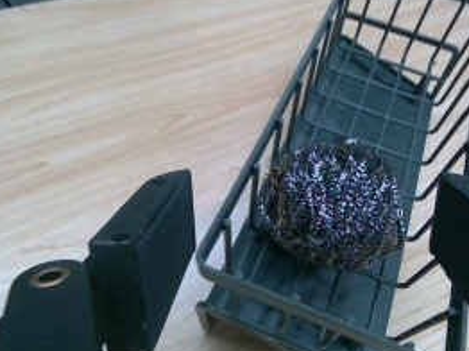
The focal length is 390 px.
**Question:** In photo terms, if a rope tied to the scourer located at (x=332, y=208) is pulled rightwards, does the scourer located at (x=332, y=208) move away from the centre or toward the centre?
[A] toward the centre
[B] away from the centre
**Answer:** B

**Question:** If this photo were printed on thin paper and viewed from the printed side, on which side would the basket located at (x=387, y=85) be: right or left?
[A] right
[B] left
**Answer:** A

